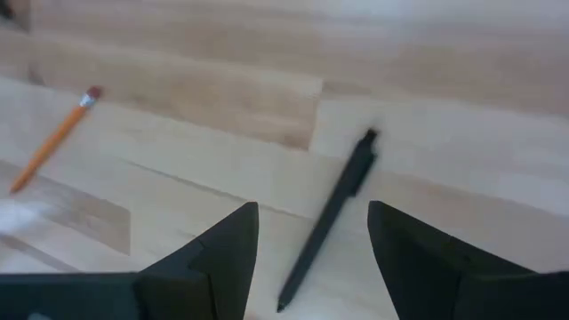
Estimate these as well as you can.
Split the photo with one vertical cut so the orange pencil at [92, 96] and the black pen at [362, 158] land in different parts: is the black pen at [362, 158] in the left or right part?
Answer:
right
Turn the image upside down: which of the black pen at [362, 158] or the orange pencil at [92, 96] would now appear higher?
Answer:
the black pen
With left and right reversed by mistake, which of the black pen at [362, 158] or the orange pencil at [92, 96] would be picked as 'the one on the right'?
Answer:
the orange pencil
